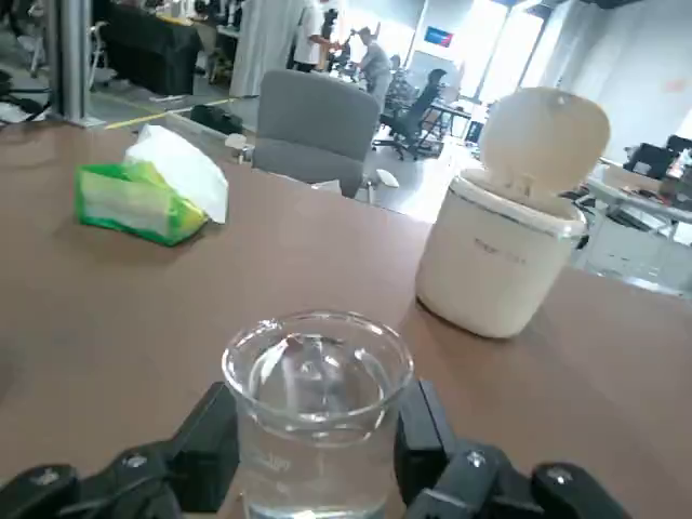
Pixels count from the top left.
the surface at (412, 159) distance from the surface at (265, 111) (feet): 14
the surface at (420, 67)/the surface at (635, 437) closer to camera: surface at (635, 437)
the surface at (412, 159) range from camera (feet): 18
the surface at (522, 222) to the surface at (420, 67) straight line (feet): 18
